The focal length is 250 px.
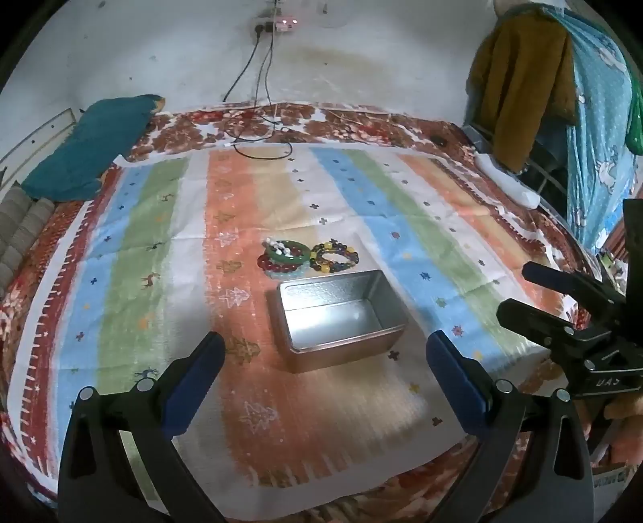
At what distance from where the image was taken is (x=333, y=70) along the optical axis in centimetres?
84.8

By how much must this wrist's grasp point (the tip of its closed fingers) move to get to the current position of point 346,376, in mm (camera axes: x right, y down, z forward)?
(26, 102, 152)

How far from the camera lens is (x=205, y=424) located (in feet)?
0.67

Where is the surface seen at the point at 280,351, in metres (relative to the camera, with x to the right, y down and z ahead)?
(-0.056, 0.107, 0.291)

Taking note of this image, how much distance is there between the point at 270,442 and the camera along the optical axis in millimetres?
207

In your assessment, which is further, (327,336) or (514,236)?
(514,236)

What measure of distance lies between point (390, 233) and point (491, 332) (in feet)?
0.93

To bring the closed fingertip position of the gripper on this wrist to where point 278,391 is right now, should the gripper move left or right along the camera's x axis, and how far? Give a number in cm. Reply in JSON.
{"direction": "left", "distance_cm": 5.4}

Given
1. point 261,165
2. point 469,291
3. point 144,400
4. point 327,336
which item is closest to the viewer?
point 144,400

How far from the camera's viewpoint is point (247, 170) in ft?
1.92

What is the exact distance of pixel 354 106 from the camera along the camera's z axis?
100.5 centimetres

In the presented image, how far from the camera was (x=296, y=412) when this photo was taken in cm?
23.9

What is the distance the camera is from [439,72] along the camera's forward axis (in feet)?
2.98

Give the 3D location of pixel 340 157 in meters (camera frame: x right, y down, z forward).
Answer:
(0.048, -0.345, 0.735)

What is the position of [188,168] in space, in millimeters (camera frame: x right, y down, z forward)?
(-371, -262, 559)

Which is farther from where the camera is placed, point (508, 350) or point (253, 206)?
point (253, 206)

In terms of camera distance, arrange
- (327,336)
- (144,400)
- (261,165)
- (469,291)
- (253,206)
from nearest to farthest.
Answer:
(144,400)
(327,336)
(469,291)
(253,206)
(261,165)

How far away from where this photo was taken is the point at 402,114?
108.8cm

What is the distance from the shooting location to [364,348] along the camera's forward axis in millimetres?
279

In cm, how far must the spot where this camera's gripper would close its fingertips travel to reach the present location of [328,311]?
21.5

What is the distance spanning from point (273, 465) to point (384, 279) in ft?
0.87

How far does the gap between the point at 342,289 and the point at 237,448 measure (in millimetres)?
241

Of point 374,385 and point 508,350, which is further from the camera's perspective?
point 508,350

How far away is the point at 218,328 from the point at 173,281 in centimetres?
11.8

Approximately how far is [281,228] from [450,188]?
621 millimetres

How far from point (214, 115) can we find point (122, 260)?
2.501ft

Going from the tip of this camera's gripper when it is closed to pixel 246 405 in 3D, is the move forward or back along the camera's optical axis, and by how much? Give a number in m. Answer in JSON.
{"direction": "forward", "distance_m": 0.102}
